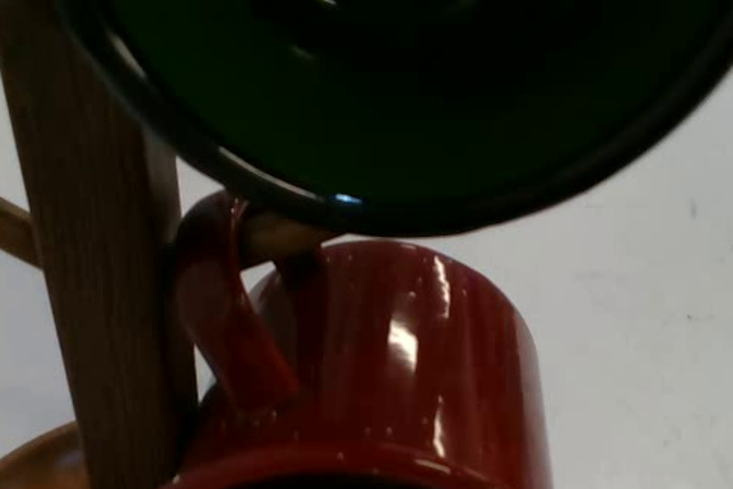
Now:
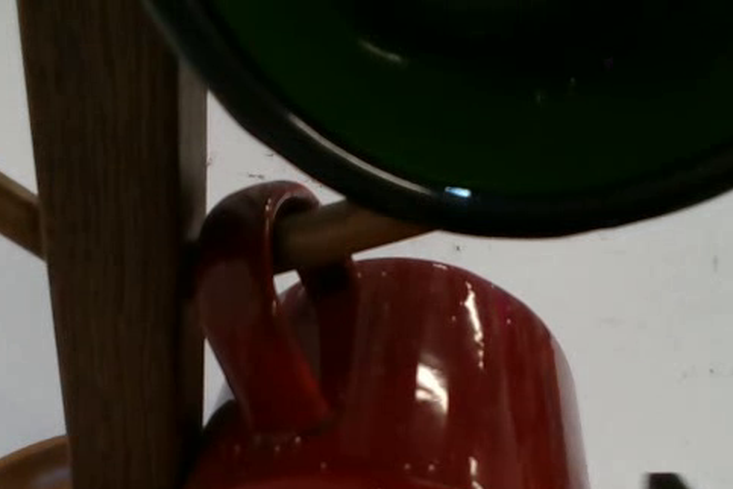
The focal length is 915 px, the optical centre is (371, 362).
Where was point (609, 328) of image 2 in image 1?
[591, 283]
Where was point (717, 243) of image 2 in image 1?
[696, 192]
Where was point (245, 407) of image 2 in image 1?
[227, 388]
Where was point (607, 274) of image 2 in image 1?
[589, 229]
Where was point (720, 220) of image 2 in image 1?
[699, 169]
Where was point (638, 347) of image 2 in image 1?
[619, 299]
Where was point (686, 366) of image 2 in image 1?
[666, 314]
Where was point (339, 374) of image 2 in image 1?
[309, 353]
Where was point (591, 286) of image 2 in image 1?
[573, 243]
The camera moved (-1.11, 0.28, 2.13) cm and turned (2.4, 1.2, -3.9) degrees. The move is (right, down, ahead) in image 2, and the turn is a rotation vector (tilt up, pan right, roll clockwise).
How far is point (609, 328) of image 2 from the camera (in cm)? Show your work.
In image 1: (591, 283)
Lens distortion: small
Without the rotation = (591, 283) rotated by (-2.4, -1.2, 3.9) degrees = (574, 336)
Parallax in x = 574 - 609 = -35 px
Pixels from centre = 574 - 371 = 203 px
Depth = (focal length * move right - pixels from centre * move ahead) / parallax = (915 * (-1.11) - 203 * 2.13) / (-35) = (-1015.65 - 432.39) / (-35) = -1448.04 / (-35) = 41.4 cm
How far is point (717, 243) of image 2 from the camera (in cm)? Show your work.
In image 1: (696, 192)
Lens distortion: small
Without the rotation = (696, 192) rotated by (-2.4, -1.2, 3.9) degrees = (682, 254)
Parallax in x = 682 - 717 = -35 px
Pixels from centre = 682 - 371 = 311 px
Depth = (focal length * move right - pixels from centre * move ahead) / parallax = (915 * (-1.11) - 311 * 2.13) / (-35) = (-1015.65 - 662.43) / (-35) = -1678.08 / (-35) = 47.9 cm
